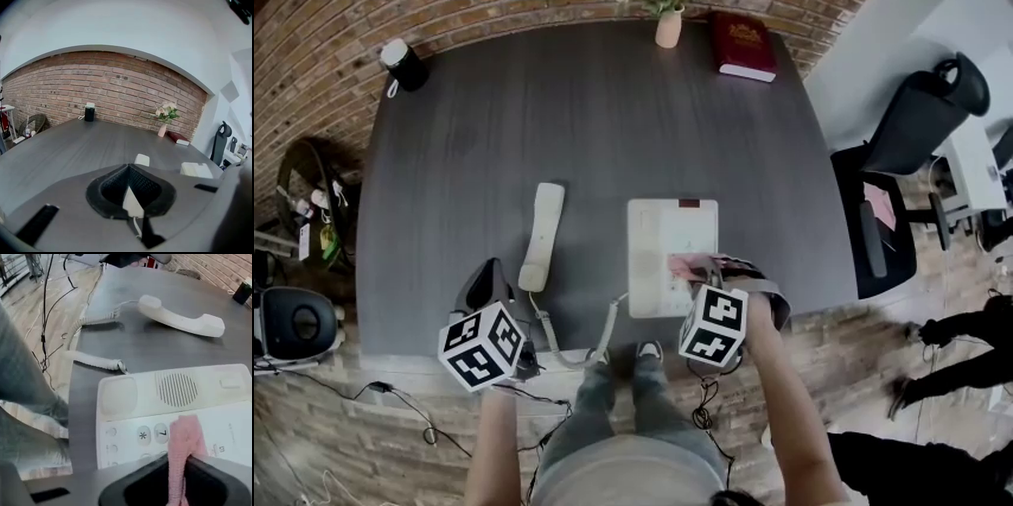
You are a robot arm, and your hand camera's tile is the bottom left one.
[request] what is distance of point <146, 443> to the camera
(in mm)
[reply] 113 mm or so.
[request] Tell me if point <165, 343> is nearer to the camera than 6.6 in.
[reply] No
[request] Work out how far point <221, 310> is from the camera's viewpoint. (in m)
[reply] The depth is 0.334 m.
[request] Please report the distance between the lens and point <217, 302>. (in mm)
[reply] Roughly 369 mm.
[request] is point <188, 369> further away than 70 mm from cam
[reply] Yes
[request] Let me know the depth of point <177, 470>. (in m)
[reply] It's 0.072 m away.
